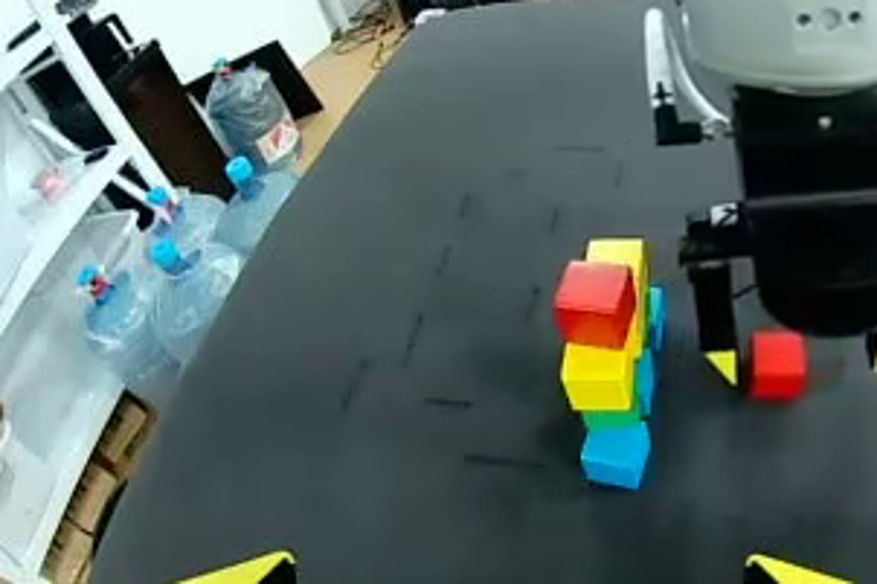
**Quick check: width of the small red plastic cube seen at (593, 306)? [inches] Format: JSON**
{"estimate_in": 1.4}

**How far apart, point to point, are the small red plastic cube seen at (593, 306) and the yellow cube seen at (599, 373)? [inches] Format: JSON**
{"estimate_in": 1.3}

**Range to the small red plastic cube seen at (593, 306)? [inches] Format: JSON**
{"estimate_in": 10.7}

**What's the z-distance of the yellow cube seen at (599, 373) from the camera? [inches] Format: JSON**
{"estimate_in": 11.2}

